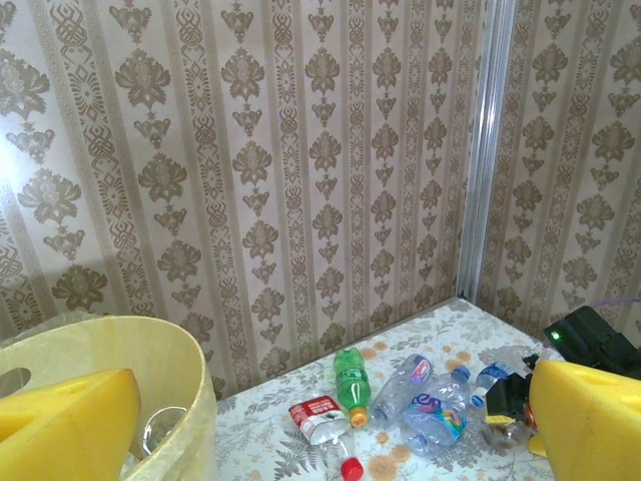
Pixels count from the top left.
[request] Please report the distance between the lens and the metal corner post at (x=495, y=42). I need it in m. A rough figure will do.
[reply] approximately 0.82 m
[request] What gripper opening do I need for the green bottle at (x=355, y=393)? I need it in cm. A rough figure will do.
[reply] approximately 6 cm
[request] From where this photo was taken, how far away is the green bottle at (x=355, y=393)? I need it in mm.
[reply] approximately 677 mm
